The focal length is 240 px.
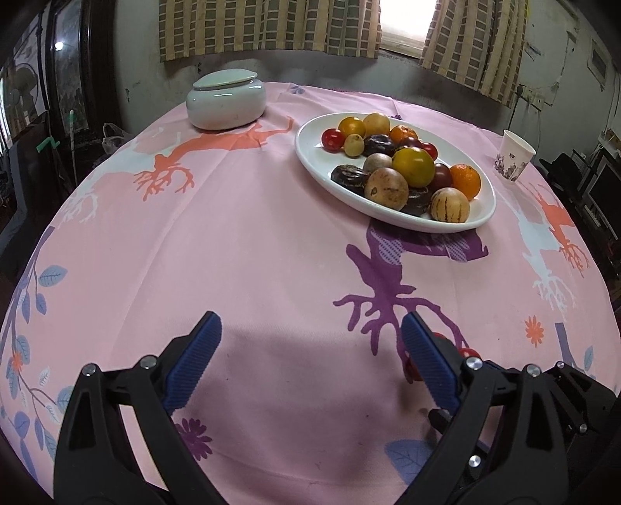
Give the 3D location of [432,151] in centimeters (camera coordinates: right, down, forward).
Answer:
(16.7, -12.9, 27.7)

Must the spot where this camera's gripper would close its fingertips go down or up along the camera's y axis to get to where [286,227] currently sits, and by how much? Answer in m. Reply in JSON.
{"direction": "up", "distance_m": 0.051}

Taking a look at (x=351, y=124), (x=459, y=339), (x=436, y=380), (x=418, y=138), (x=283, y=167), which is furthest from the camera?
(x=418, y=138)

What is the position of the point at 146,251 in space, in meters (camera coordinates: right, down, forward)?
(-0.143, 0.004, 0.172)

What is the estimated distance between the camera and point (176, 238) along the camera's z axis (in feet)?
0.60

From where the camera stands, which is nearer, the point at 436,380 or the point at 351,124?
the point at 436,380

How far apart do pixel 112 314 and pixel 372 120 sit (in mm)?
372

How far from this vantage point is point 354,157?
281mm

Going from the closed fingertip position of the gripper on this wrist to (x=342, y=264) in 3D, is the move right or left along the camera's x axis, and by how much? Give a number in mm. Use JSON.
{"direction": "right", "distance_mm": 25}

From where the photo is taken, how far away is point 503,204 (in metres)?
0.27

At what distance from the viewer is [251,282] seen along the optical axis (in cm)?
16.7

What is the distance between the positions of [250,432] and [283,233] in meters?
0.15

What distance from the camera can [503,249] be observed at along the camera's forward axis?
8.17 inches

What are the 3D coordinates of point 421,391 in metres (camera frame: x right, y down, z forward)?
(0.073, 0.095, 0.122)

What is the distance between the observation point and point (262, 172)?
0.25 meters

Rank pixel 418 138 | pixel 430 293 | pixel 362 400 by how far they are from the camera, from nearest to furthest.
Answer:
pixel 362 400
pixel 430 293
pixel 418 138

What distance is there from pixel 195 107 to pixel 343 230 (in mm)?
301

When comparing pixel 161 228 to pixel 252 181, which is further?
pixel 252 181

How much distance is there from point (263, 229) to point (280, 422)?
14.7 centimetres

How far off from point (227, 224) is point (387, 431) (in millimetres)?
200

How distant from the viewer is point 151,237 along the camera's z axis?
0.597ft

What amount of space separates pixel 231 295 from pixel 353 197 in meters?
0.12

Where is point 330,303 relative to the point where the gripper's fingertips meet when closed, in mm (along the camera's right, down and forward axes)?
(14, 5, 31)

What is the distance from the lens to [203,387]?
116 mm

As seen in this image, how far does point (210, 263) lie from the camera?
173 millimetres

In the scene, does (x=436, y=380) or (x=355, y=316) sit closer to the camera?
(x=436, y=380)

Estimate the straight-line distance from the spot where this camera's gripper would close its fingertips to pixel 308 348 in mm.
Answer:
31
